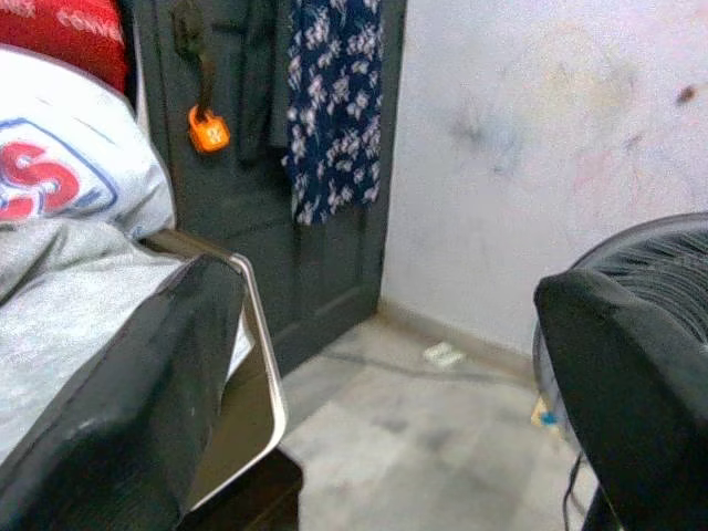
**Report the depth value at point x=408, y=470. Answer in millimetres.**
1032

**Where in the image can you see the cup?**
no cup in view

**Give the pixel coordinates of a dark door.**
x=277, y=166

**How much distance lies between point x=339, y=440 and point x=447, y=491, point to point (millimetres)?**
276

